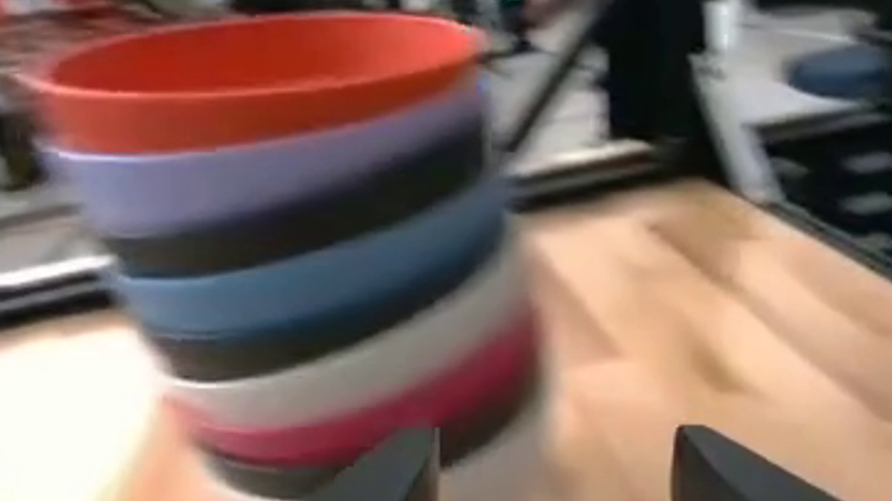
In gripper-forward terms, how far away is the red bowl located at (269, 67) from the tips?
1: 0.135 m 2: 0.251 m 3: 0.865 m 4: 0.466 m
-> 2
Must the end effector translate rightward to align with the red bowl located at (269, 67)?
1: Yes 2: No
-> 2
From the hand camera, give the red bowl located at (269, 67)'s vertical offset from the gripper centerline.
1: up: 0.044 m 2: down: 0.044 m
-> 1
